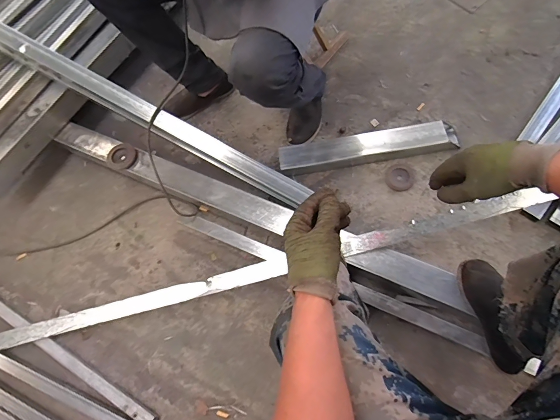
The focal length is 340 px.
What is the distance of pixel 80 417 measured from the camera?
0.904 metres

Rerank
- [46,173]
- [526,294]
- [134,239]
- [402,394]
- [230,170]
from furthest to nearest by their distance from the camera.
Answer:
[46,173]
[134,239]
[230,170]
[526,294]
[402,394]

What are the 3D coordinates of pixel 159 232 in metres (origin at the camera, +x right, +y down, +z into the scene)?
(-0.359, 0.068, 1.076)

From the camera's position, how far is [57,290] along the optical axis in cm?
107.0

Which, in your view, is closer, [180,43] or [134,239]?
[180,43]

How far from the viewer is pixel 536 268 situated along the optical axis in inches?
23.40

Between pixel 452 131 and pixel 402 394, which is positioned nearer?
pixel 402 394

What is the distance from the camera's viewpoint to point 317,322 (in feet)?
1.309

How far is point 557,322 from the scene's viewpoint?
1.508 ft

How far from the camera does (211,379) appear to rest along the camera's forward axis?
914 mm

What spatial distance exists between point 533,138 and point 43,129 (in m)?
1.493

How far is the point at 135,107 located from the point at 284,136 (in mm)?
428

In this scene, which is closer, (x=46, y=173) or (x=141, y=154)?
(x=141, y=154)

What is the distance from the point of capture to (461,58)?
1.116 m

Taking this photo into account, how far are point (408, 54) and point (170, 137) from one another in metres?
0.825

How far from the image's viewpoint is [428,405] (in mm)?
454

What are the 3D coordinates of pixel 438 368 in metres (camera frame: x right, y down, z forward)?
(0.397, 0.397, 0.825)

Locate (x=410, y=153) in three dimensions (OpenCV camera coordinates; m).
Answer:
(0.402, -0.173, 1.019)

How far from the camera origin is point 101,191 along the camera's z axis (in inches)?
45.69

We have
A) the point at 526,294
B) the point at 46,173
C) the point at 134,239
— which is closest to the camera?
the point at 526,294

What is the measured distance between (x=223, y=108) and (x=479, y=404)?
3.716 feet

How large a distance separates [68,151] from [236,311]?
809mm

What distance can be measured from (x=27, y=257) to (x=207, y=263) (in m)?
0.557
